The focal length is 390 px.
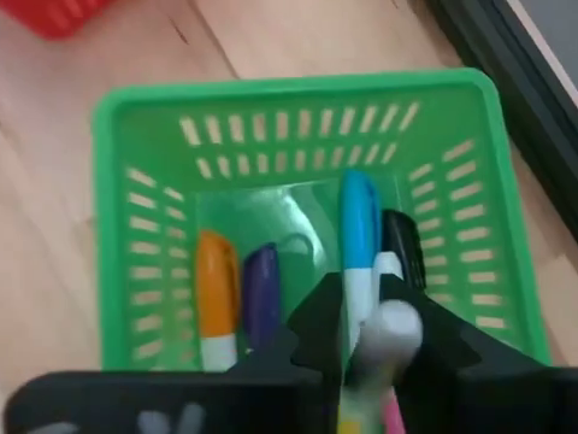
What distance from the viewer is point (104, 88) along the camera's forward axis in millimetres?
166

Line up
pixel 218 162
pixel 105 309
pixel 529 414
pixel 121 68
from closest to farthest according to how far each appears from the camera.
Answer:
pixel 529 414 → pixel 105 309 → pixel 218 162 → pixel 121 68

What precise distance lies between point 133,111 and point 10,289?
94mm

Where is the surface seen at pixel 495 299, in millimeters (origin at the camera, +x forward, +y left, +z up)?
(114, -63, -25)

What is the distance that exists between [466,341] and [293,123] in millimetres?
83

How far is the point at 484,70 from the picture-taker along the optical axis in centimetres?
16.6

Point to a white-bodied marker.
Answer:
[388, 332]

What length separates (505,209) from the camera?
0.353 feet

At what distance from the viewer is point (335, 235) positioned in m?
0.16

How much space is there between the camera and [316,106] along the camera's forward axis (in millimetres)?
116

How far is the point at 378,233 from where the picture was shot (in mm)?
151

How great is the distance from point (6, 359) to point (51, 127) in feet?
0.29

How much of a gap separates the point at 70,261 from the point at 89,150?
0.144 feet

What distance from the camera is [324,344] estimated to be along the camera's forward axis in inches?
2.61

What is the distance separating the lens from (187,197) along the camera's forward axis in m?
0.15

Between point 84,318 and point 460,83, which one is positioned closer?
point 460,83

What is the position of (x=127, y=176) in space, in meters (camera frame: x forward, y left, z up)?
(0.109, 0.043, 0.011)

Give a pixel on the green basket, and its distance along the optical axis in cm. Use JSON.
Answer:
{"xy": [296, 103], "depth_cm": 11.4}

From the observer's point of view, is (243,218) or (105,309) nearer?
(105,309)
